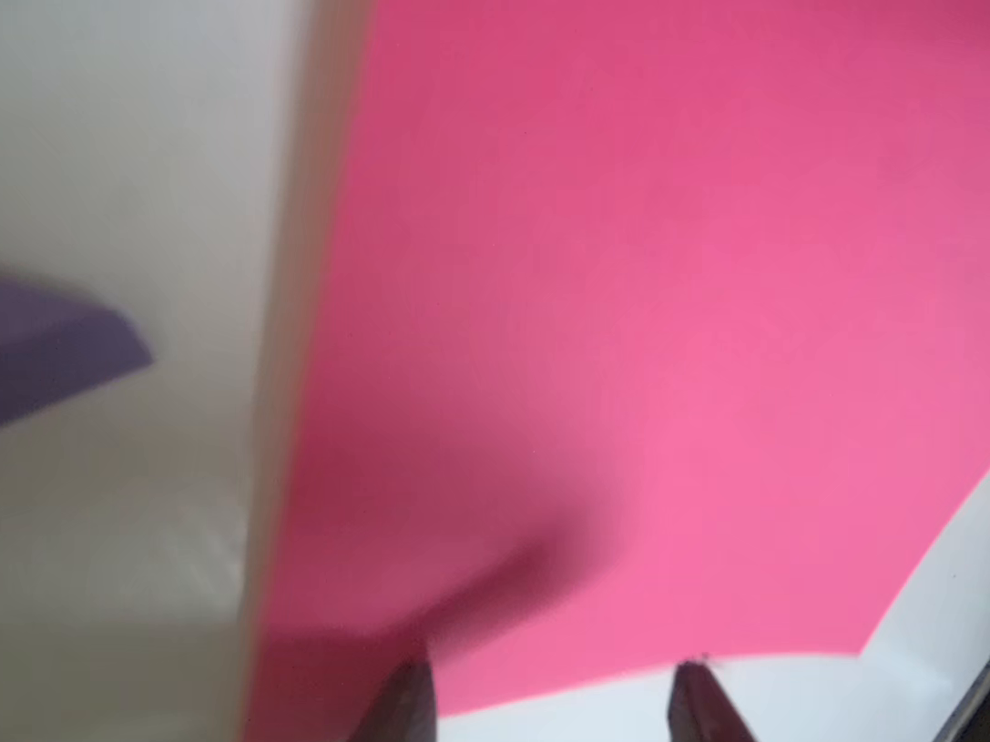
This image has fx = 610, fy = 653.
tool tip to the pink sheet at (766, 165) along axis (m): 0.030
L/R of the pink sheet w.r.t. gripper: right
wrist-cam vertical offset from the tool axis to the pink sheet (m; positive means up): 0.070
